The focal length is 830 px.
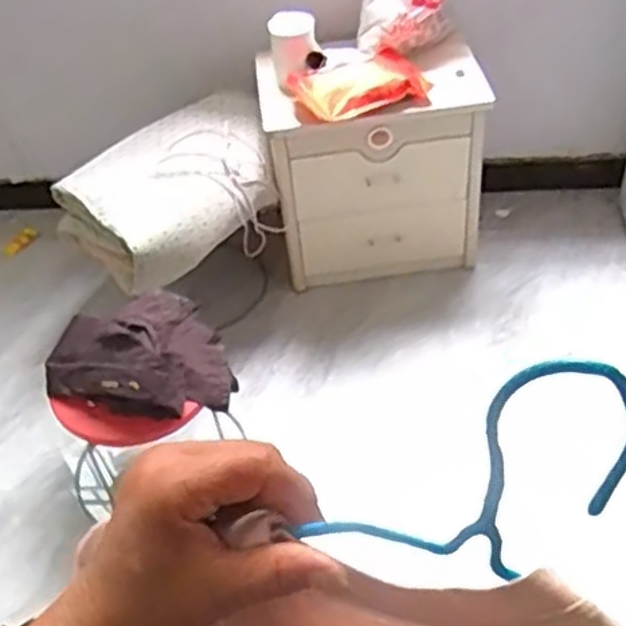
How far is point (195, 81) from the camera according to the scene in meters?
2.305

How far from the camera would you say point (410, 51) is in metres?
1.684

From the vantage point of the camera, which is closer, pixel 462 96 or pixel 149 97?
pixel 462 96

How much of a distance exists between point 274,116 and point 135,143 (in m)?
0.335

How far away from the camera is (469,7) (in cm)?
192.0

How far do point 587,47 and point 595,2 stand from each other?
103mm

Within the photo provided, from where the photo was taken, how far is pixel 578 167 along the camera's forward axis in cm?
193.6

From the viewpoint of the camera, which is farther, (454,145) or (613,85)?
(613,85)

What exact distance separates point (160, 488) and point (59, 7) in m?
2.027

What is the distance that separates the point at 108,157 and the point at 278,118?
392 mm

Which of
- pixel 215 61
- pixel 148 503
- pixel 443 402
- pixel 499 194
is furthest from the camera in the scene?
pixel 215 61

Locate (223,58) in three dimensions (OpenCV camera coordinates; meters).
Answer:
(-0.234, -0.666, 2.219)

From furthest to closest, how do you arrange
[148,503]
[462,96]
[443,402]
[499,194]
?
[499,194], [443,402], [462,96], [148,503]

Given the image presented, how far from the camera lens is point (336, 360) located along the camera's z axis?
1858 mm

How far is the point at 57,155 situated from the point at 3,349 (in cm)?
82.1

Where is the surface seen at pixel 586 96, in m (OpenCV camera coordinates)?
(0.634, -0.502, 1.956)

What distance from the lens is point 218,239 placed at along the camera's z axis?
1.666m

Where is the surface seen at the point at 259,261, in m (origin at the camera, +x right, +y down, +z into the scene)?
(-0.125, -0.121, 1.964)

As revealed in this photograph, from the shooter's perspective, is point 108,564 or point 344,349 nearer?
point 108,564

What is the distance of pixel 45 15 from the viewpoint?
2.103 meters

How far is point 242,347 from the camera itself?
74.44 inches

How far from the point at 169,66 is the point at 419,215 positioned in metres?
0.886

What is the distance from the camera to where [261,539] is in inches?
13.30
